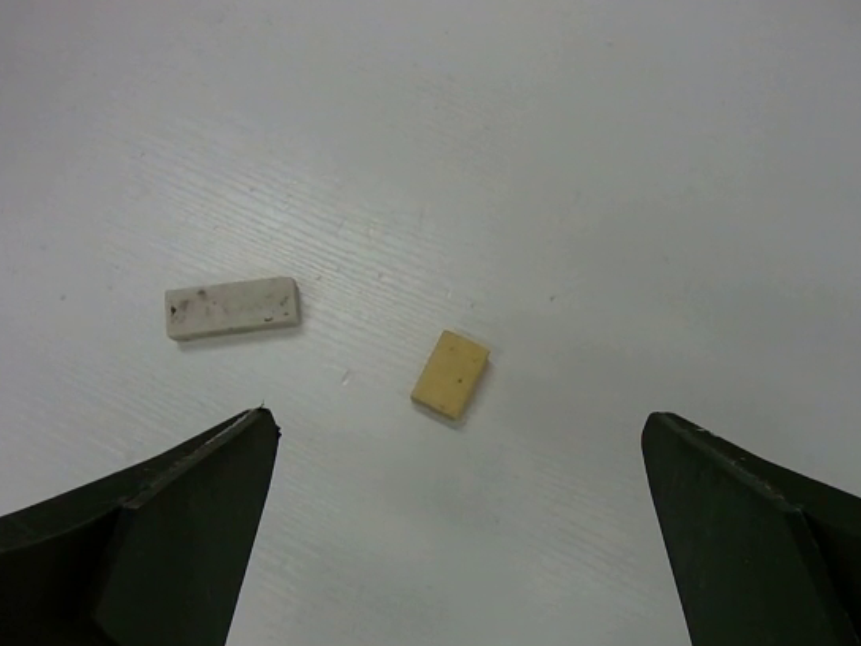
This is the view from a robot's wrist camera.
<question>Estimate the physical length of the pale eraser at (255, 304) from the picture. (in cm) Round it. Reply in plain English.</question>
<answer>The physical length of the pale eraser at (255, 304) comes to roughly 5cm.</answer>
<question>Estimate the physical length of the beige eraser at (448, 380) from the picture. (in cm) Round it. Reply in plain English.</question>
<answer>The physical length of the beige eraser at (448, 380) comes to roughly 3cm.</answer>
<question>Depth estimate for the pale eraser at (255, 304), please. (in cm) Round it. Reply in plain English.</question>
<answer>The camera's distance to the pale eraser at (255, 304) comes out to 26cm.</answer>
<question>Any idea how wide the beige eraser at (448, 380) is, in cm? Round it. Reply in plain English.</question>
<answer>From the image, the width of the beige eraser at (448, 380) is estimated at 2cm.</answer>
<question>Before I do anything, I need to know how wide the pale eraser at (255, 304) is. (in cm) Round it. Reply in plain English.</question>
<answer>Width-wise, the pale eraser at (255, 304) comes in at 2cm.</answer>
<question>Taking depth into account, what's the distance between the beige eraser at (448, 380) and the pale eraser at (255, 304), in cm? Round it. Reply in plain English.</question>
<answer>distance from the beige eraser at (448, 380) to the pale eraser at (255, 304) is roughly 9cm</answer>
